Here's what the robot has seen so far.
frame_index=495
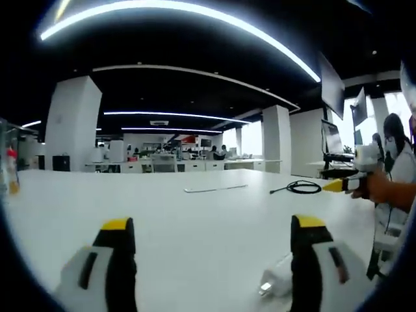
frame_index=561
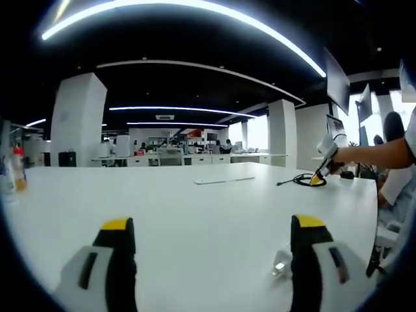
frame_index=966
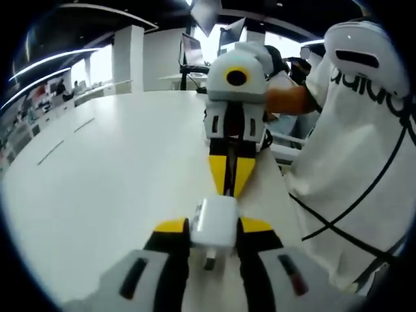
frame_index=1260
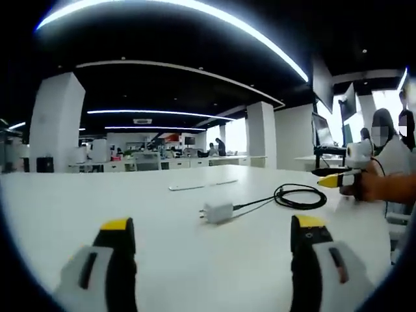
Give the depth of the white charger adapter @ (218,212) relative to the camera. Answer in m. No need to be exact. Roughly 0.2 meters.
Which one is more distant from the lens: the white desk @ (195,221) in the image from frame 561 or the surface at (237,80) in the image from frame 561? The surface at (237,80) in the image from frame 561.
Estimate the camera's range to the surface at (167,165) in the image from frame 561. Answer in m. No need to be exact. Roughly 2.2 meters.
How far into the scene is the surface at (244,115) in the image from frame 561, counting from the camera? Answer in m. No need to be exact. Roughly 5.7 meters.
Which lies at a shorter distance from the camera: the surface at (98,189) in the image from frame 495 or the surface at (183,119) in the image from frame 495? The surface at (98,189) in the image from frame 495.
